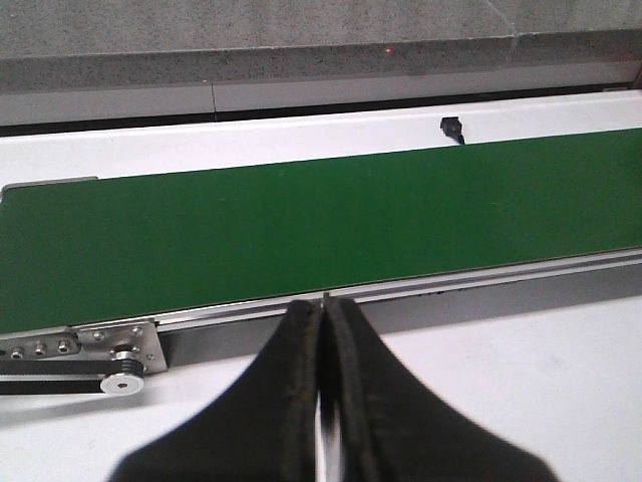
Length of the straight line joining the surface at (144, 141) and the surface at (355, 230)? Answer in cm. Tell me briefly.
distance from the surface at (144, 141) to the surface at (355, 230) is roughly 31.8 cm
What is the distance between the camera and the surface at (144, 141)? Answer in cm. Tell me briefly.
Measured from the camera, the surface at (144, 141) is 58.4 cm away.
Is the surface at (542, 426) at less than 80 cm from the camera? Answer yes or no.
Yes
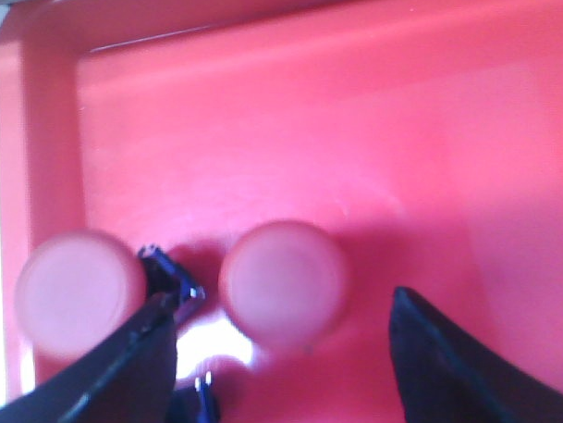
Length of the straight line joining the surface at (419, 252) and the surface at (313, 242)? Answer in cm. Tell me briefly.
distance from the surface at (419, 252) to the surface at (313, 242) is roughly 8.9 cm
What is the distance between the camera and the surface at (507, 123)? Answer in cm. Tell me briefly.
Measured from the camera, the surface at (507, 123) is 20.7 cm away.
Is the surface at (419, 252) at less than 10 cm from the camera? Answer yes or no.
No
